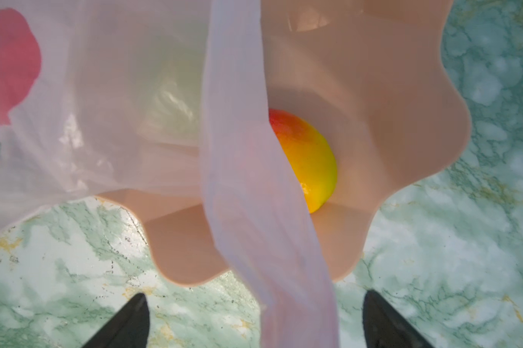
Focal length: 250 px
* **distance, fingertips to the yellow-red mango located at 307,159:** 85 mm.
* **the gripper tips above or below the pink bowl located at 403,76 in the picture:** Below.
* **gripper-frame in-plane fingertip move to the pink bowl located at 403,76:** Right 93 mm, up 60 mm.
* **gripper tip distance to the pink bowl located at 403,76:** 149 mm.
